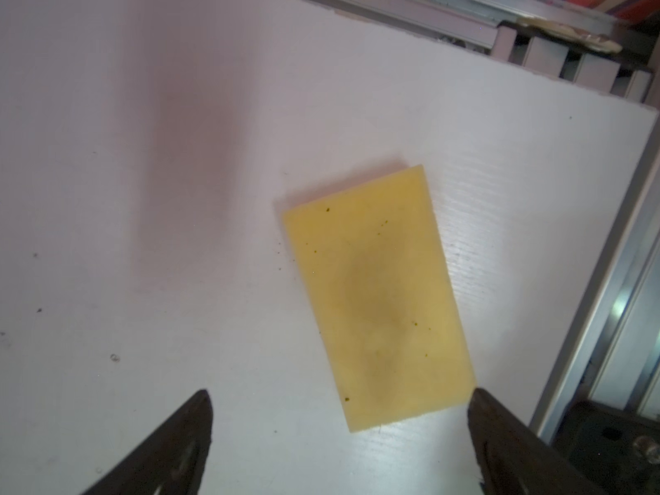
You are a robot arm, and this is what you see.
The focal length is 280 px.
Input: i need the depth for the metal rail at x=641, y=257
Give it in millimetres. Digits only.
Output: 143
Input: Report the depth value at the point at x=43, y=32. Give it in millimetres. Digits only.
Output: 149
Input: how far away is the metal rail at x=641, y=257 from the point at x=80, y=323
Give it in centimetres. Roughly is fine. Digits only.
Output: 32
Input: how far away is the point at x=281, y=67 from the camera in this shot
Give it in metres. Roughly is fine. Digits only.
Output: 0.14
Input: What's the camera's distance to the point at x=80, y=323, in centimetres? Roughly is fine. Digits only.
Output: 17
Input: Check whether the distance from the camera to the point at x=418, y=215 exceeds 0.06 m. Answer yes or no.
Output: Yes.
